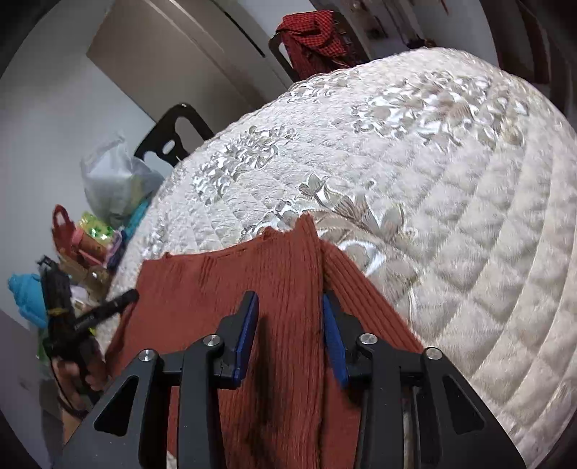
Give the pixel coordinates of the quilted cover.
[451, 217]
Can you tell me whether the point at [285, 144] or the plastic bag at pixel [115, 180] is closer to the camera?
the point at [285, 144]
